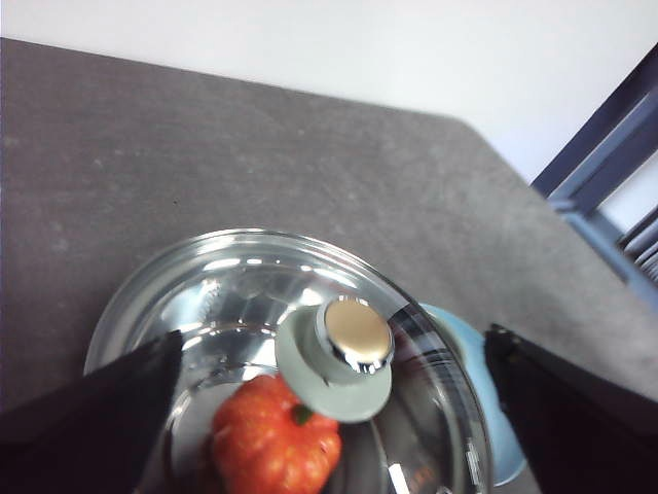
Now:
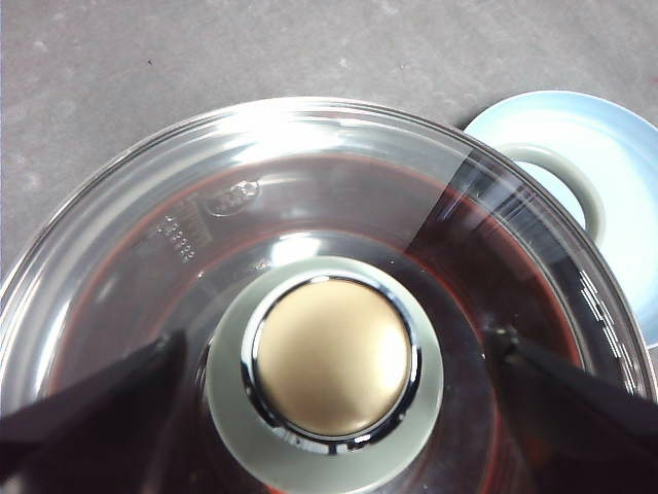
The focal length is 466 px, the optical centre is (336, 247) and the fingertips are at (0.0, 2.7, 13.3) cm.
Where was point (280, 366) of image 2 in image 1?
[336, 327]
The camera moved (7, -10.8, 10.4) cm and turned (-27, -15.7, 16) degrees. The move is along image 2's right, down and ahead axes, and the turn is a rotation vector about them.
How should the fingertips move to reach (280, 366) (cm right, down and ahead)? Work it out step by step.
Same point in image 1: (336, 327)
Lens distortion: small
With the camera's turn undone = (336, 327) rotated by (27, 15.7, -16) degrees = (461, 80)
Parallax in y = 80 − 366 = -286 px
Pixels from centre = 80 − 247 = -167 px
Depth = (focal length × move down − pixels from centre × move ahead) / parallax = (466 × (-10.8) − (-167) × 10.4) / (-286) = (-5032.8 − (-1736.8)) / (-286) = -3296 / (-286) = 11.5 cm
Right of the camera = (x − centre x) × depth / focal length = (280 − 336) × 11.5 / 466 = -1.4 cm
Down from the camera = (y − centre y) × depth / focal length = (366 − 247) × 11.5 / 466 = 2.9 cm
Offset = (right, down, depth) − fingertips = (-1.4, 2.9, 11.5) − (0.0, 2.7, 13.3) = (-1.4, 0.2, -1.8) cm
Between the fingers? yes
